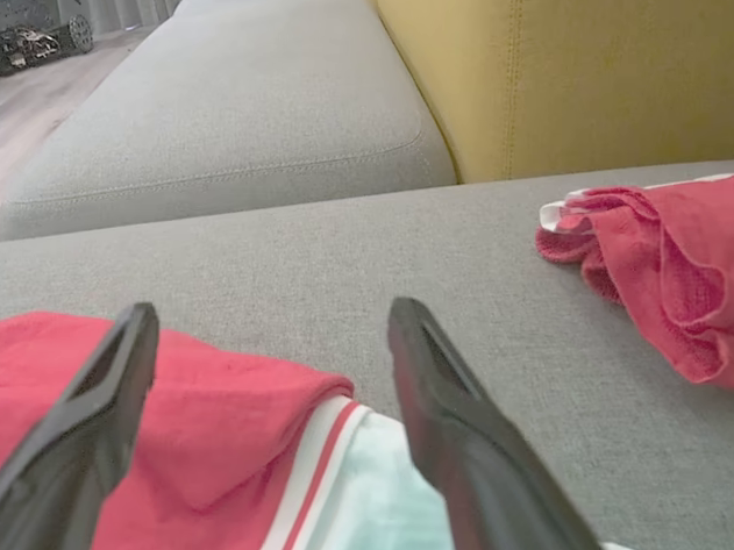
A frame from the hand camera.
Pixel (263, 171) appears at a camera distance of 63 cm.
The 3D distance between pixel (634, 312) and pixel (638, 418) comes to 4 cm.
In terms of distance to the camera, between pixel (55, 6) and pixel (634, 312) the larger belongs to pixel (55, 6).
